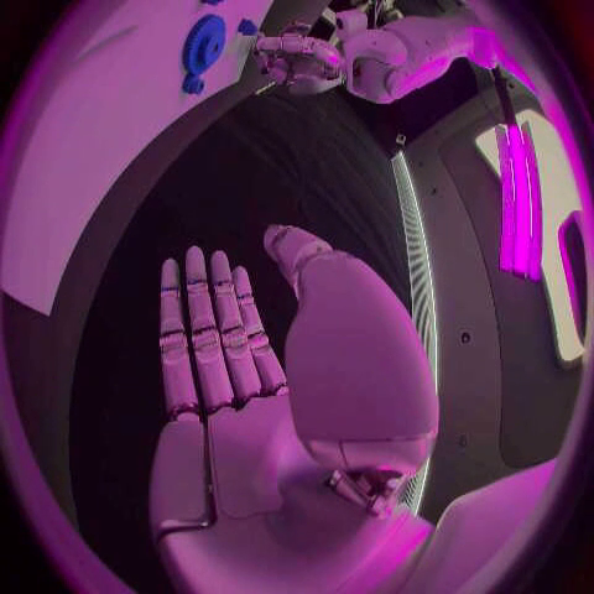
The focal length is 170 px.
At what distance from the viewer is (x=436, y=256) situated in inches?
52.39

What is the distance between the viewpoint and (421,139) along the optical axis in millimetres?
1666

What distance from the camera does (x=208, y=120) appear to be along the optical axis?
223mm

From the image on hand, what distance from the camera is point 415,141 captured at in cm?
177.1

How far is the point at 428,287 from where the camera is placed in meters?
1.341

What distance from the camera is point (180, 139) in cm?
18.0
